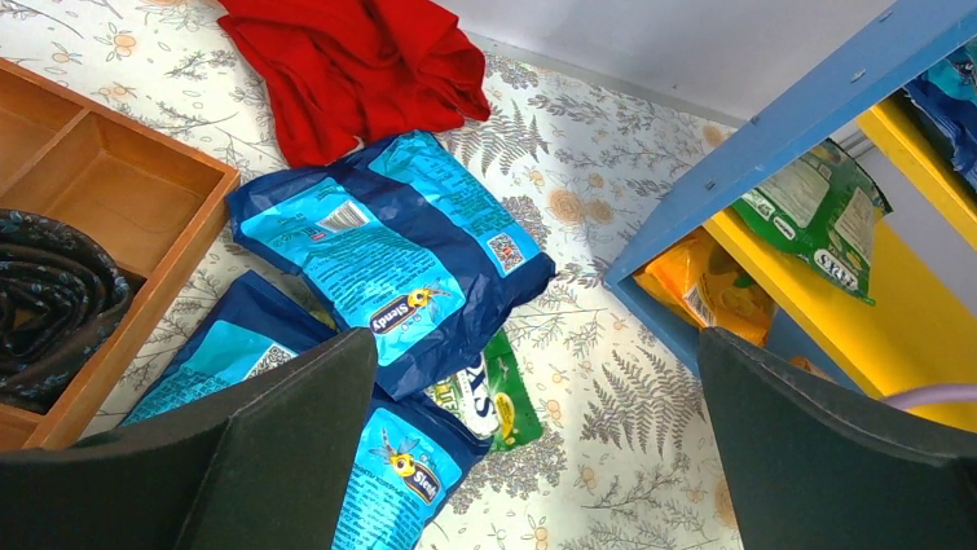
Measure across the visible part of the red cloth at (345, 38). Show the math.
Real size: about 15.9 cm
Endpoints: (252, 64), (446, 11)
Size in the image = sqrt((446 - 252)^2 + (64 - 11)^2) = 201 px
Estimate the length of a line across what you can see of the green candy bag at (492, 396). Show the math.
Real size: about 6.9 cm
Endpoints: (469, 368), (529, 441)
Size in the image = sqrt((529 - 469)^2 + (441 - 368)^2) = 94 px
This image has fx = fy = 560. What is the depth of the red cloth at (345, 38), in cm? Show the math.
Depth = focal length * real size / size in the image = 560 * 15.9 / 201 = 44.3 cm
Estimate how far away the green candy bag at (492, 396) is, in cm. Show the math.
Depth = focal length * real size / size in the image = 560 * 6.9 / 94 = 41.1 cm
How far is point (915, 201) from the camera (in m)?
0.82
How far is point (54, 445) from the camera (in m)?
0.28
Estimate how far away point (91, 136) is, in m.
0.35
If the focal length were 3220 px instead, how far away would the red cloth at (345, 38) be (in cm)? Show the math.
Depth = focal length * real size / size in the image = 3220 * 15.9 / 201 = 254.7 cm
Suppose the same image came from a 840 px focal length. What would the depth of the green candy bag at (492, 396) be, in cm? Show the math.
Depth = focal length * real size / size in the image = 840 * 6.9 / 94 = 61.7 cm
